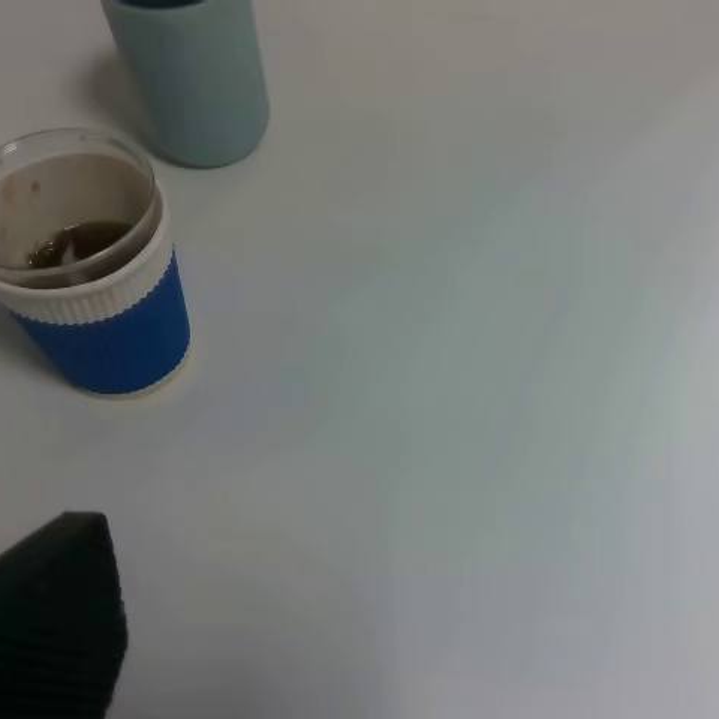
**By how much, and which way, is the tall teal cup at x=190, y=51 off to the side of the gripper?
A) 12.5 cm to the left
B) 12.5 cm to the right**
A) 12.5 cm to the left

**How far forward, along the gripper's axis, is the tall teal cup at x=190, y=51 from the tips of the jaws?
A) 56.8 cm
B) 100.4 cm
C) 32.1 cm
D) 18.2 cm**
C) 32.1 cm

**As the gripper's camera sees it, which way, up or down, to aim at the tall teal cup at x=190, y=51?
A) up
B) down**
A) up

